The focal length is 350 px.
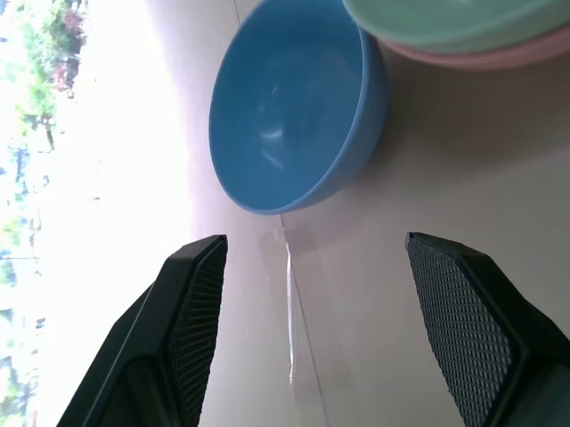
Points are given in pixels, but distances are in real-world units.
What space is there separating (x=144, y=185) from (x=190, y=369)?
0.453 metres

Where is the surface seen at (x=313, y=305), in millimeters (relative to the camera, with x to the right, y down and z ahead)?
(21, 65, 251)

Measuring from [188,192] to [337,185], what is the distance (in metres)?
0.245

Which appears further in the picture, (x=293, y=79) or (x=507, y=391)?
(x=293, y=79)

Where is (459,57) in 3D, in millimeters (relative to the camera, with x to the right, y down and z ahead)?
(63, -57, 125)

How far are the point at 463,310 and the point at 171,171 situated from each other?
0.396m

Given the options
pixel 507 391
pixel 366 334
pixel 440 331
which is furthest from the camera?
pixel 366 334

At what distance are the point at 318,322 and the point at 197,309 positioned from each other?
18.9 centimetres

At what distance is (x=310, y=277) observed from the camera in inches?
10.01

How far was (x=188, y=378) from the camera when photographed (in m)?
0.068

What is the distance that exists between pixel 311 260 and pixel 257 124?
0.343 ft

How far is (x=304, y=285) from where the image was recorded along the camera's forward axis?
25.9cm

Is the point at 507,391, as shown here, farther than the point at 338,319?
No

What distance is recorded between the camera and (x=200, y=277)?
7.6 centimetres

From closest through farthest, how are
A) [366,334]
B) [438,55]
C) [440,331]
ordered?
[440,331] < [438,55] < [366,334]

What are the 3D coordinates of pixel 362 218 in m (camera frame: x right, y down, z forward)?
(0.048, 0.002, 0.220)

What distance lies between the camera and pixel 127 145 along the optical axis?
0.534 metres

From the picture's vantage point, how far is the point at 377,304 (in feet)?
0.692

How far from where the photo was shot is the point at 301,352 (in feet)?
0.852

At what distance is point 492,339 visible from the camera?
0.207 ft

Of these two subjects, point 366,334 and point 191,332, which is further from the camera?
point 366,334

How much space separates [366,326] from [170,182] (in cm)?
29.9

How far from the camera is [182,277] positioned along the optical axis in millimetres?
72
